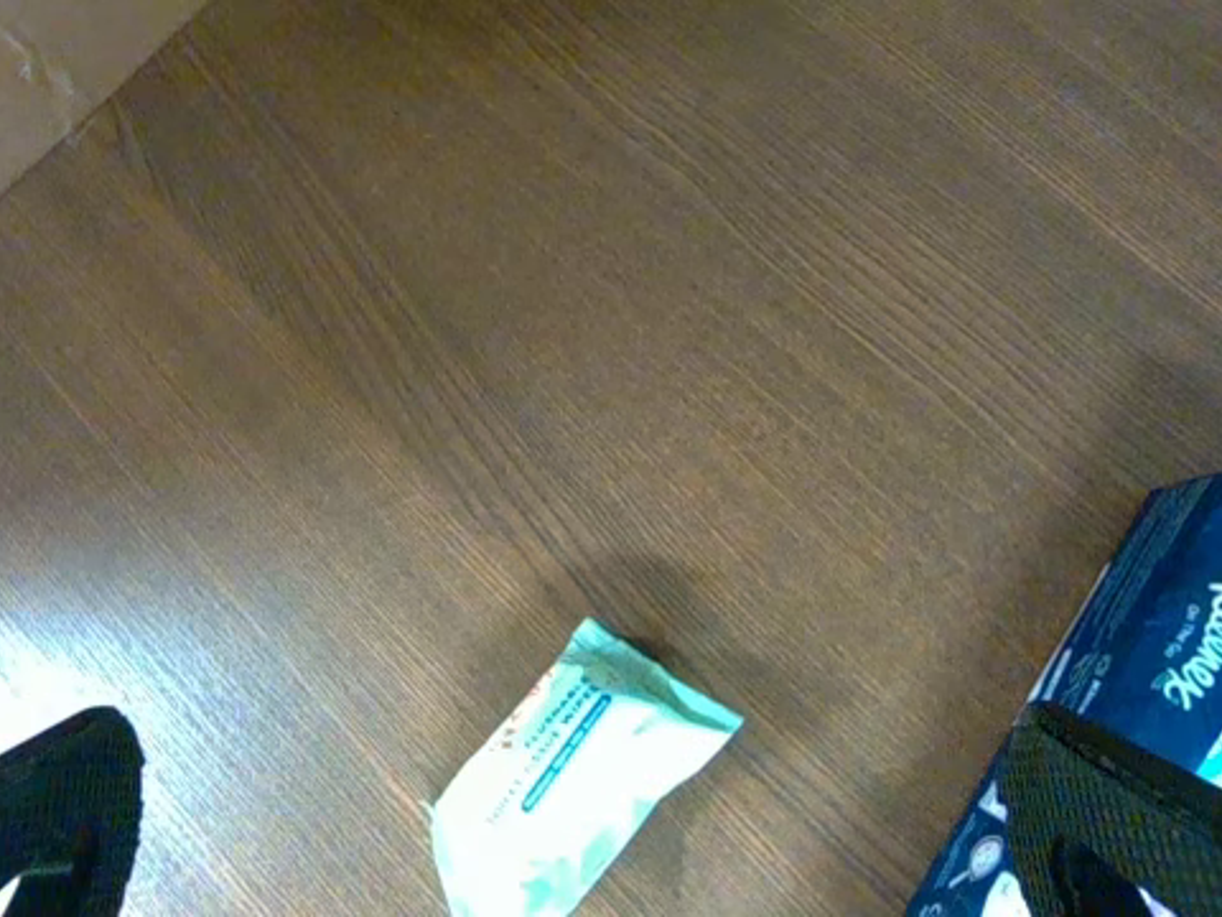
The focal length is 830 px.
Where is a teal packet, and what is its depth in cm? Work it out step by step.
Location: (609, 734)
Edge pixels: (495, 731), (628, 842)
Size in the image = √((628 - 495)² + (842 - 731)²) = 173 px
Physical size ≈ 6.3 cm
Depth = focal length · physical size / size in the image = 830 · 6.3 / 173 = 30.2 cm
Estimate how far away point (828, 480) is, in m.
0.34
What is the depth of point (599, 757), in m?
0.29
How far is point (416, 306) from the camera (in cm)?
38.1
